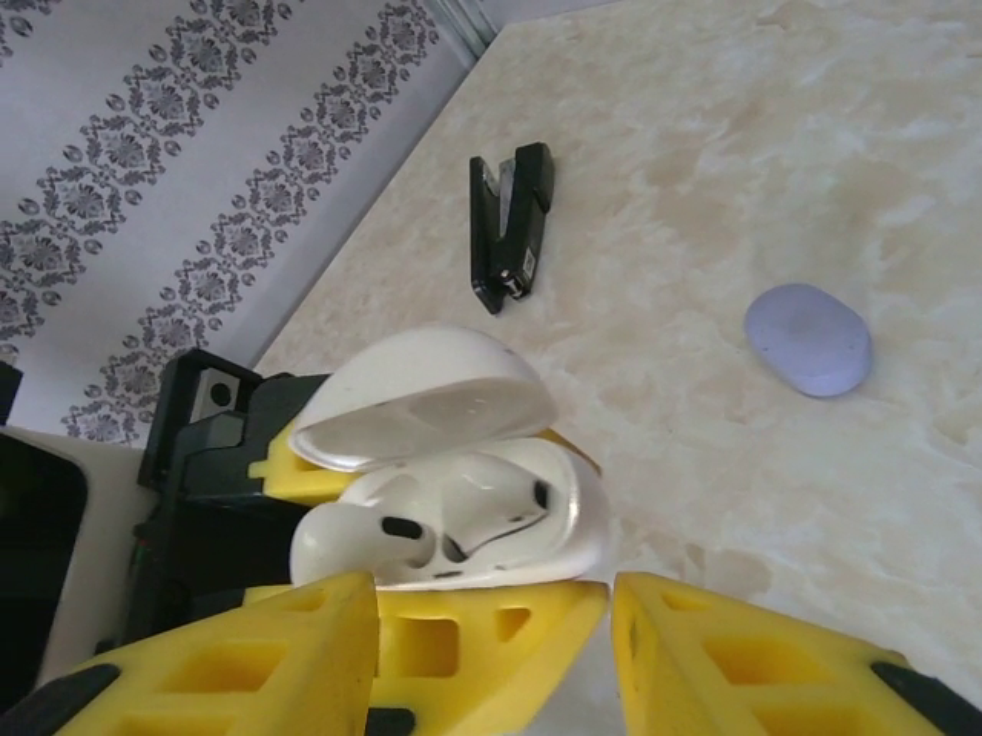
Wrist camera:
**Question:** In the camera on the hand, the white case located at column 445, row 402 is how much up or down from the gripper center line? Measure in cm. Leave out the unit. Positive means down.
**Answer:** -2.8

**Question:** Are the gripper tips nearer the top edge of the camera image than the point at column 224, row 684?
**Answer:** yes

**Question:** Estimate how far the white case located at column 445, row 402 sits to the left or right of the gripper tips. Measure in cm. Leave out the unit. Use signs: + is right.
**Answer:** -0.8

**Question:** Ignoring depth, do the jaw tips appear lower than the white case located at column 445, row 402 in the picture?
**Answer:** yes

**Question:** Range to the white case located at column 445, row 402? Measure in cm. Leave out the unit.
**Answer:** 9.3

